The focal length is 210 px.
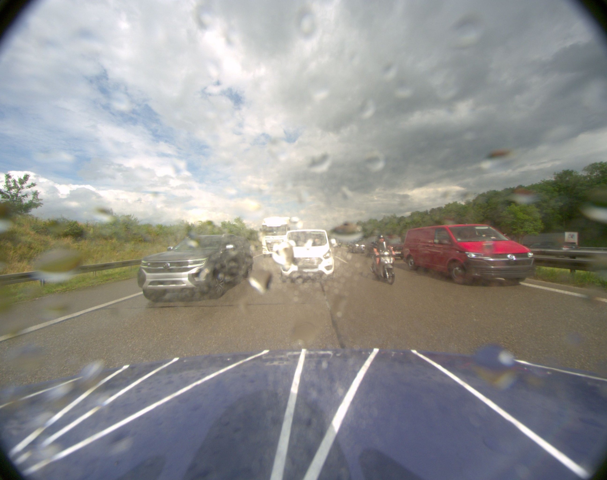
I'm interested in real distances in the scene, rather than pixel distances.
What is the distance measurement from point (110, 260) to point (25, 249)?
4.83 metres

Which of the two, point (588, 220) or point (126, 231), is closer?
point (126, 231)

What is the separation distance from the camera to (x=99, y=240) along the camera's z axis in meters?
17.6

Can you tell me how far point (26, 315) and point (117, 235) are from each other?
17.9m

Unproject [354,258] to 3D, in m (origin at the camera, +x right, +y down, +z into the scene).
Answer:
(4.02, 1.32, 17.27)

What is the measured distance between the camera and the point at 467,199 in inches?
2003

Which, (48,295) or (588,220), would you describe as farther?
(588,220)

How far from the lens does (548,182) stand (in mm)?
69274

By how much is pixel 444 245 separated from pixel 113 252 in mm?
22920

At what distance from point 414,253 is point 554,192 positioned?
88.3 meters

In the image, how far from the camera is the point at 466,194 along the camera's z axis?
2047 inches

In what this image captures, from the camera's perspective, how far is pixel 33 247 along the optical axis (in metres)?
12.2

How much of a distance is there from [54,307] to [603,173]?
9595cm

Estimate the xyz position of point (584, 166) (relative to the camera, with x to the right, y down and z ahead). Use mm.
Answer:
(79582, -21580, 60625)

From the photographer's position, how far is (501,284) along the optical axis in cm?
583

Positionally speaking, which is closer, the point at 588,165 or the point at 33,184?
the point at 33,184

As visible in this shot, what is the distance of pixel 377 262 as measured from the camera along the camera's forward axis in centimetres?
775

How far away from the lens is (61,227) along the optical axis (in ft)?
50.0

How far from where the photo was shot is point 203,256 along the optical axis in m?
5.98

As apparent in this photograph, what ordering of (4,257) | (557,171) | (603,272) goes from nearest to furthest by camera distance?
1. (603,272)
2. (4,257)
3. (557,171)

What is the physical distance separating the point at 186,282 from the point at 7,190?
816 inches

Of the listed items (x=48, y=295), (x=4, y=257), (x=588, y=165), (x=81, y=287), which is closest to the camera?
(x=48, y=295)

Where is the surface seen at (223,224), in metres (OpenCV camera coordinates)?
(-20.35, -4.53, 53.35)
